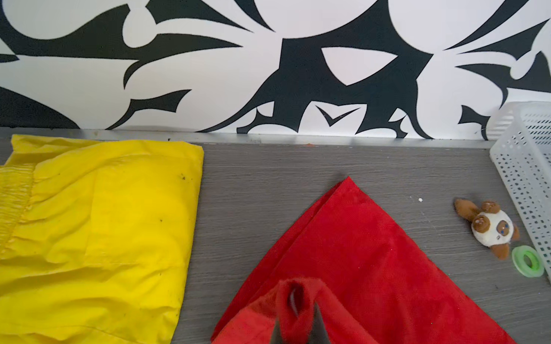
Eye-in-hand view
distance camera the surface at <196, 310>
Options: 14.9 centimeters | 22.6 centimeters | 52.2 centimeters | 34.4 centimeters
34.4 centimeters
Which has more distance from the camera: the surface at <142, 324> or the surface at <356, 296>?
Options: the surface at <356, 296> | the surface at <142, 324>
the surface at <356, 296>
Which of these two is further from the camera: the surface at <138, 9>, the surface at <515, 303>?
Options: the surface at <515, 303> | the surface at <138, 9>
the surface at <515, 303>
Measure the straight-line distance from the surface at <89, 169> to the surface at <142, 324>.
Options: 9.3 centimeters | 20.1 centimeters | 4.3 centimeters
20.1 centimeters
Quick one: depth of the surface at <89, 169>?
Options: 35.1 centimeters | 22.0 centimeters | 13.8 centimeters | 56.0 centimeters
35.1 centimeters
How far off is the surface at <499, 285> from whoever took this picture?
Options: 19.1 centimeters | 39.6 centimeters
39.6 centimeters
